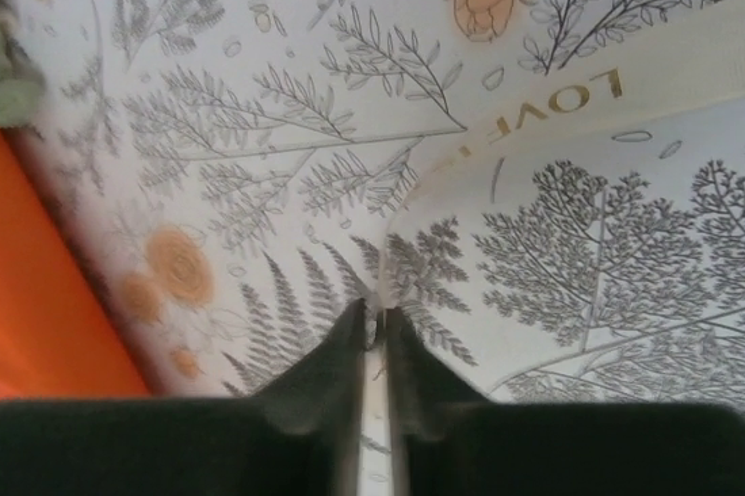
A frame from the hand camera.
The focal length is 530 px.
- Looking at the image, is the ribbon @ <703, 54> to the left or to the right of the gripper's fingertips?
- right
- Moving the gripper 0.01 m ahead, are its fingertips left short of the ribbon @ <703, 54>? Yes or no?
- yes
